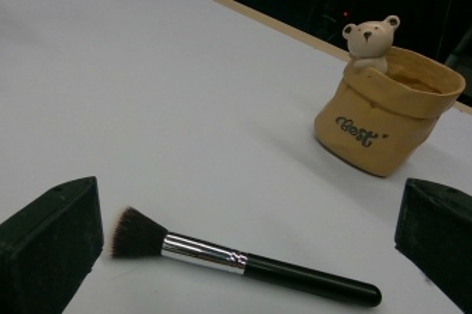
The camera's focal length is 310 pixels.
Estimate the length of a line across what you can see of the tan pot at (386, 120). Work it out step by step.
Actual size ≈ 9.9 cm
Opposite edges: (325, 147), (413, 52)
Size in the image = √((413 − 325)² + (147 − 52)²) = 129 px
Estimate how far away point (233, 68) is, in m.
0.358
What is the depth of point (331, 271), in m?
0.177
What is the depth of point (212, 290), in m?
0.160
